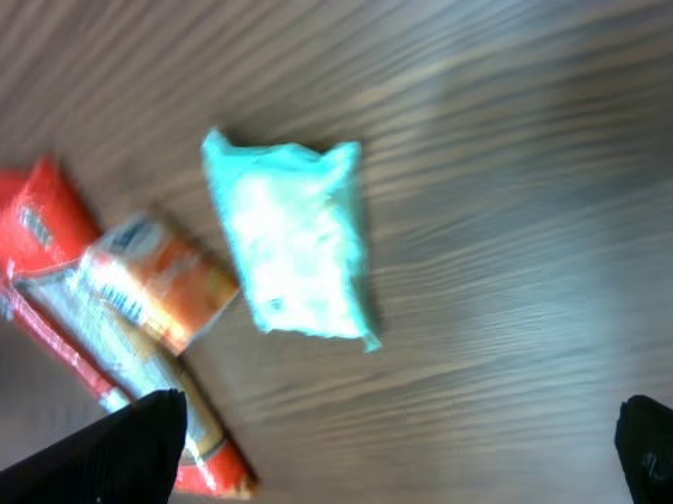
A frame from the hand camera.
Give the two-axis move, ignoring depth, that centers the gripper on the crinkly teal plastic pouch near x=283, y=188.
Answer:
2.2 inches left / 0.4 inches up
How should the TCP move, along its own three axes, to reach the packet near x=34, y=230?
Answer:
8.9 inches left / 1.3 inches down / 7.2 inches forward
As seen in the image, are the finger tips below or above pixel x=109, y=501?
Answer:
above
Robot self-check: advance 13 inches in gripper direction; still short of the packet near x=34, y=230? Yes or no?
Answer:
no
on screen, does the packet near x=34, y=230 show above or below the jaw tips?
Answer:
above
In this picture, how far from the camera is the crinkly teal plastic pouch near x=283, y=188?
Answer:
8.4 inches
